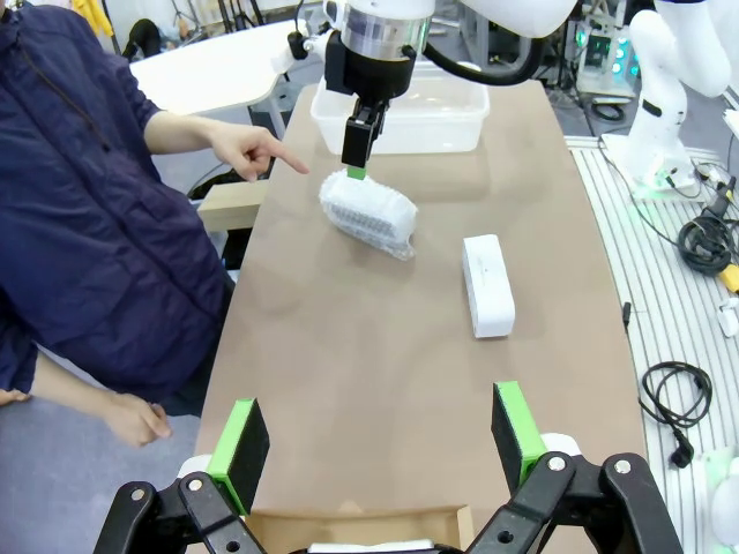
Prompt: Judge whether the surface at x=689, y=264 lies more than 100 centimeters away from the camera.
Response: no

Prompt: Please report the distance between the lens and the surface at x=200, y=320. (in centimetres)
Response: About 67.7 centimeters.

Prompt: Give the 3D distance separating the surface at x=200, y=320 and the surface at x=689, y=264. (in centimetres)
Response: About 97.9 centimeters.

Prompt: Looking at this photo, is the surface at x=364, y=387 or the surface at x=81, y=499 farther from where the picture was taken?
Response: It's the surface at x=81, y=499.

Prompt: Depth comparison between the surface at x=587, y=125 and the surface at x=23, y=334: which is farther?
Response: The surface at x=587, y=125.

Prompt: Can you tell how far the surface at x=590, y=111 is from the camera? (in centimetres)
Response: The depth is 216.8 centimeters.

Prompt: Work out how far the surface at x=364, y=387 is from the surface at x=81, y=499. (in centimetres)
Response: Approximately 161.3 centimeters.

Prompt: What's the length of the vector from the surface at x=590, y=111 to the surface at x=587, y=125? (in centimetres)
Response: Approximately 17.2 centimeters.

